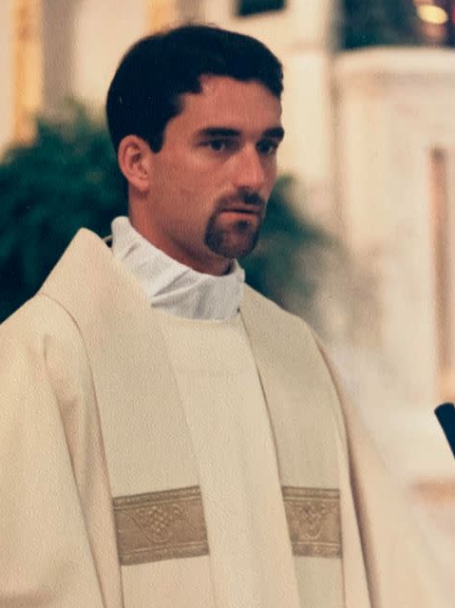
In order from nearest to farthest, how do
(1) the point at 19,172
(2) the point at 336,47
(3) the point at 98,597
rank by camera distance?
(3) the point at 98,597, (1) the point at 19,172, (2) the point at 336,47

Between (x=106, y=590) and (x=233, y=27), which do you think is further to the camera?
(x=233, y=27)

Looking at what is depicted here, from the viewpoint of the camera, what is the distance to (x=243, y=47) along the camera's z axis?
6.14m

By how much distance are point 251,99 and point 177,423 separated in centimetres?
56

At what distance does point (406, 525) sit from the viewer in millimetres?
6075

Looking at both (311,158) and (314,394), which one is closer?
(314,394)

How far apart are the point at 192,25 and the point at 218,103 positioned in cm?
30

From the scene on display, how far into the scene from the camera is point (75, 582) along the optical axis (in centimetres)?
526

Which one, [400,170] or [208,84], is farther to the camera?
[400,170]

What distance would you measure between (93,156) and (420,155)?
75.4 inches

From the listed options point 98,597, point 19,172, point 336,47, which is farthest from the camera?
point 336,47

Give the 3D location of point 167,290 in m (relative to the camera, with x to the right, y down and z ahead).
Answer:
(-0.10, -0.02, 6.00)

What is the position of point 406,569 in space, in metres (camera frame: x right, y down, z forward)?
(0.30, 0.45, 6.04)

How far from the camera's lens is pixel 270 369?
618cm

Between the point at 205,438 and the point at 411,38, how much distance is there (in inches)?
217

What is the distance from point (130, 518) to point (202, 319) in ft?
1.78

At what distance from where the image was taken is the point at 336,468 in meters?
6.14

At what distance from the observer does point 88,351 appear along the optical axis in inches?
226

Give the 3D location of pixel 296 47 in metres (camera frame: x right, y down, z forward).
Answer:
(0.21, -0.78, 10.93)

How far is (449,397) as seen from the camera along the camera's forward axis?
11.1 meters

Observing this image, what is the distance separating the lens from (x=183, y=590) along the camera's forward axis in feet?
18.7

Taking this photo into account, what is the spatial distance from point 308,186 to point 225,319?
15.2 feet

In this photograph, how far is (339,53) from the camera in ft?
37.1
